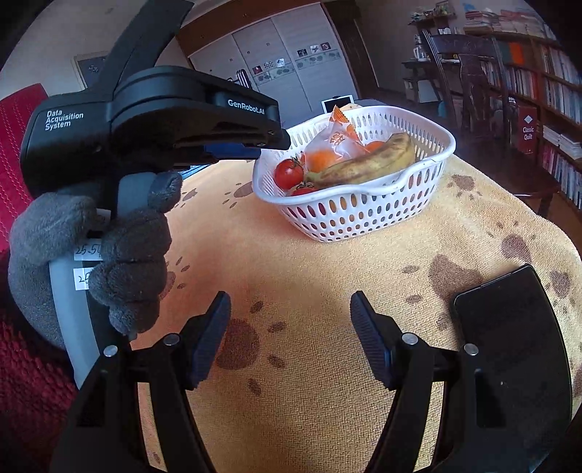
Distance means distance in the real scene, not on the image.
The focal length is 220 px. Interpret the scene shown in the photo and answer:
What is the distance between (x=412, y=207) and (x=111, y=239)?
0.626ft

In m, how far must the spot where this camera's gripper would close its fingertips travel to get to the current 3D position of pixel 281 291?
0.048

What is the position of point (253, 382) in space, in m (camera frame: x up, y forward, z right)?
(-0.097, 0.128, -0.024)

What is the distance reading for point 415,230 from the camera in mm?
168

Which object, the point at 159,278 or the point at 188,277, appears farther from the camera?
the point at 188,277

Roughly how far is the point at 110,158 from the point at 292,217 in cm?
12.1

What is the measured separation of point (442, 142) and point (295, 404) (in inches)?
8.49

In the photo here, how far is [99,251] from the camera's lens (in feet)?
0.223

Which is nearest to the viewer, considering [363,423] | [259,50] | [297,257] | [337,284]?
[363,423]

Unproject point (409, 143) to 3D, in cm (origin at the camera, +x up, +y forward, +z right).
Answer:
(8.2, 15.9, 10.4)

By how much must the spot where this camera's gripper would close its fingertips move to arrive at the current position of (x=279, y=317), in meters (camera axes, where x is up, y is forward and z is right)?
(-0.022, 0.030, -0.008)

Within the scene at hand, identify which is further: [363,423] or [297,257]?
[297,257]

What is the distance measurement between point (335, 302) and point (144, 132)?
150 millimetres

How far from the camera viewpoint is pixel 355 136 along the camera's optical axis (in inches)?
7.58

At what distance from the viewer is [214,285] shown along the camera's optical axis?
21.0 cm

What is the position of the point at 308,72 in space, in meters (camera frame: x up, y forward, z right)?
(2.644, 2.836, 0.315)

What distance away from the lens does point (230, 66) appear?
9.090 ft

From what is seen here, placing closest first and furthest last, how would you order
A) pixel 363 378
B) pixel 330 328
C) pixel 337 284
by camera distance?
1. pixel 363 378
2. pixel 330 328
3. pixel 337 284

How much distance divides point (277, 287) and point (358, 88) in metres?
3.909

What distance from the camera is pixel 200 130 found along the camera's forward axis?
0.084 m

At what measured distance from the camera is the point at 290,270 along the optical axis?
18.9 centimetres

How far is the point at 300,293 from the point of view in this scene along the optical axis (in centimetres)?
16.8

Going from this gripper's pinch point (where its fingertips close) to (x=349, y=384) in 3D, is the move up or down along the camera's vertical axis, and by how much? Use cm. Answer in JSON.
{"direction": "down", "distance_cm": 4.8}

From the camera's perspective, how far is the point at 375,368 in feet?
0.238

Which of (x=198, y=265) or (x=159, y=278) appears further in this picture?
(x=198, y=265)

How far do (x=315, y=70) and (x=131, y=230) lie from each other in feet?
12.631

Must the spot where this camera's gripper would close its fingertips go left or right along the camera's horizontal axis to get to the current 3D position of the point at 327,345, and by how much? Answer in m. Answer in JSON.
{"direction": "right", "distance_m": 0.024}
